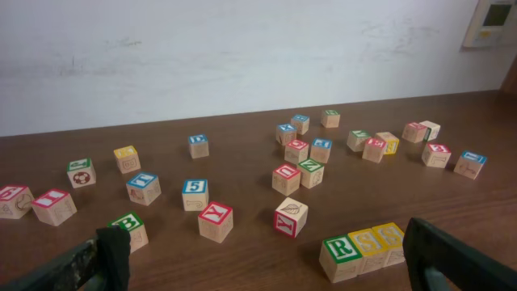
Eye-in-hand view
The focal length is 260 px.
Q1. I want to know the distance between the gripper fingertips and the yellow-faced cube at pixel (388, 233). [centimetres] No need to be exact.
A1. 25 centimetres

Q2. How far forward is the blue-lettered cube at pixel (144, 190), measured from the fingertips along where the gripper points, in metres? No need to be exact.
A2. 0.21 metres

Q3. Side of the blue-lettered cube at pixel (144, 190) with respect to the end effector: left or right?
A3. left

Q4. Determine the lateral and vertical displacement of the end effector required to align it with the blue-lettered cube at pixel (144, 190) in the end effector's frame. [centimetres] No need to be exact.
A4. left: 15 centimetres, then down: 13 centimetres

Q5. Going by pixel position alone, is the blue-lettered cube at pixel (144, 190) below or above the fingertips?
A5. above

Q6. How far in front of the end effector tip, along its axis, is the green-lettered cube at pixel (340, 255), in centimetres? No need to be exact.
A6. 12 centimetres

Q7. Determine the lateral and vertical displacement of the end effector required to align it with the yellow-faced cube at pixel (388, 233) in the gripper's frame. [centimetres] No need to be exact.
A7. right: 14 centimetres, then down: 14 centimetres

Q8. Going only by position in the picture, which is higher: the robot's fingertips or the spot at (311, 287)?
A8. the robot's fingertips

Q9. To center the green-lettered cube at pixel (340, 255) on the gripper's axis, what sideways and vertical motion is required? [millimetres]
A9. right: 82 millimetres, then down: 140 millimetres

